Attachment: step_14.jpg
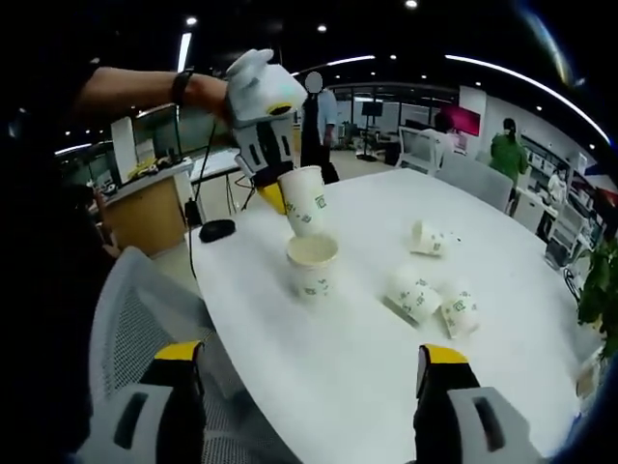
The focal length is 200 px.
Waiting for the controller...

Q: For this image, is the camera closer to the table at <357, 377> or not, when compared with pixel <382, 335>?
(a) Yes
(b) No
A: a
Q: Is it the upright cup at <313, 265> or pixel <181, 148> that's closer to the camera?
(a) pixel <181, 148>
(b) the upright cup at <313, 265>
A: b
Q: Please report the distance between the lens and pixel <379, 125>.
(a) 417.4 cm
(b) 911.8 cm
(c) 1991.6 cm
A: a
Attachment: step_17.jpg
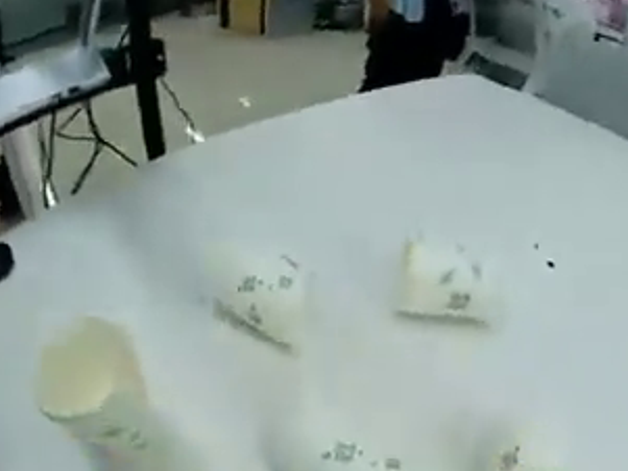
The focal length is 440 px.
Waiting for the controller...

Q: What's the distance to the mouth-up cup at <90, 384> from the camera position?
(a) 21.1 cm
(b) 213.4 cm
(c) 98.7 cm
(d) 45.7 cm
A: a
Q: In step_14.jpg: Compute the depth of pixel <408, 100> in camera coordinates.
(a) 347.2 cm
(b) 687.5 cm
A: a
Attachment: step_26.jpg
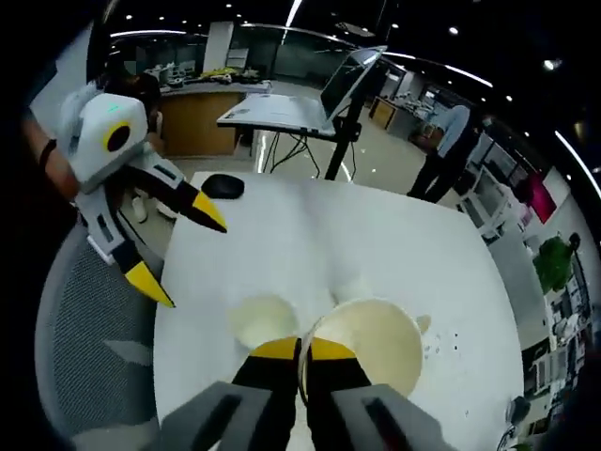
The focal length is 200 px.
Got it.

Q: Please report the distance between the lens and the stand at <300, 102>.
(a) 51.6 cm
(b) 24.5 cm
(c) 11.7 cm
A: a
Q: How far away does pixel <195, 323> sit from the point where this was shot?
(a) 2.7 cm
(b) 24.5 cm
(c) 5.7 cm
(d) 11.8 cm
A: b
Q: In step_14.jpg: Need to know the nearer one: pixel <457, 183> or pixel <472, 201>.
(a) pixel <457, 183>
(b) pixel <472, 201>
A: b
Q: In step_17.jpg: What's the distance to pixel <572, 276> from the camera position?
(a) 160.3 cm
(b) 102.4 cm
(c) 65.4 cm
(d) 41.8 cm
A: d
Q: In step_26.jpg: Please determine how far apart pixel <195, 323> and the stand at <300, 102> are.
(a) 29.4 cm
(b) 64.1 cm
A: b
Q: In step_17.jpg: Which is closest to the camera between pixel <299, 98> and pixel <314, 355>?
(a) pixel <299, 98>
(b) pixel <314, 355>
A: b
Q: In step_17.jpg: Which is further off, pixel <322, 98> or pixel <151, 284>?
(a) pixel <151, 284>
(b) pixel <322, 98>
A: b
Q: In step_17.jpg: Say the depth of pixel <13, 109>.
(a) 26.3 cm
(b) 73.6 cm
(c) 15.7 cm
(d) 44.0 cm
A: d
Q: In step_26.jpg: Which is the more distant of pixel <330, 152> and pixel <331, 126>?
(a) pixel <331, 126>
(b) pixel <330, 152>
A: b
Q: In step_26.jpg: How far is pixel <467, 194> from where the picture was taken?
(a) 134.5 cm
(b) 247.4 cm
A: a
